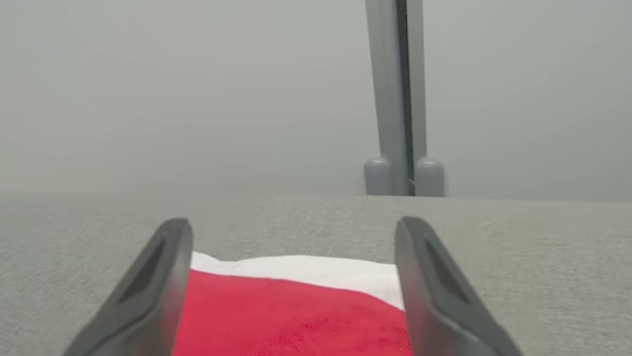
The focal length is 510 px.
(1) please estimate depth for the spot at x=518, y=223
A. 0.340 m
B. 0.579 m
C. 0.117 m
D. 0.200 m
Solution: A
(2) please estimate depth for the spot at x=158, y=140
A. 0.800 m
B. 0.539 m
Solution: A
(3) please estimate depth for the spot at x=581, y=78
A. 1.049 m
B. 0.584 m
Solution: B
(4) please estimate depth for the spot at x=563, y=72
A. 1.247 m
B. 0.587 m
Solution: B
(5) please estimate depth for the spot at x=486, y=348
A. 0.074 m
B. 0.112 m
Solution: A
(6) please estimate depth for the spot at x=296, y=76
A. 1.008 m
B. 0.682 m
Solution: B
